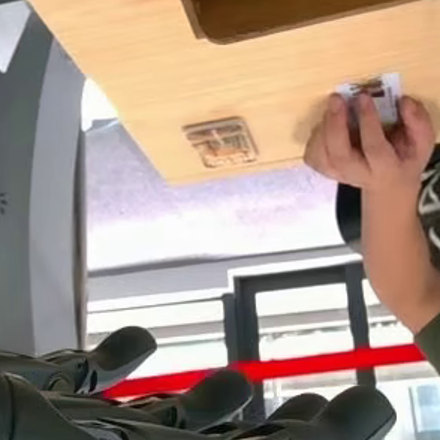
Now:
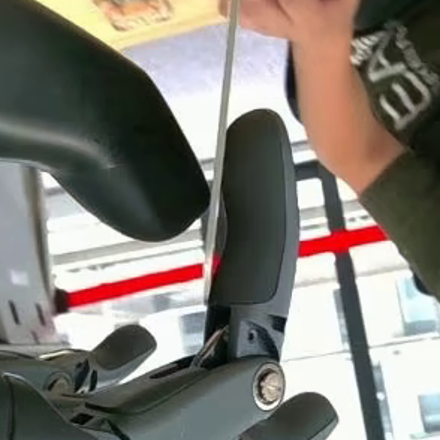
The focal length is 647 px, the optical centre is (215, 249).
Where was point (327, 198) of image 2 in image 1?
[350, 301]
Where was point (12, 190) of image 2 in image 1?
[60, 276]
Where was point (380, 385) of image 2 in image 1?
out of view
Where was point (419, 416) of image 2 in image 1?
out of view
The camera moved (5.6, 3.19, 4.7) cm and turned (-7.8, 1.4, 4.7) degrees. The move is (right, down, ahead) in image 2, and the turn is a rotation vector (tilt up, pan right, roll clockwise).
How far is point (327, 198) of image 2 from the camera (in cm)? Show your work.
Match in image 1: (350, 301)
Lens distortion: small
With the camera's turn undone = (350, 301) rotated by (7.8, -1.4, -4.7) degrees = (334, 202)
Parallax in x = 334 - 327 = 7 px, too small to triangulate
Depth by eye ≈ 364.3 cm
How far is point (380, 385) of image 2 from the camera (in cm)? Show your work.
Match in image 1: out of view, so can't triangulate
Depth by eye ≈ 326.8 cm
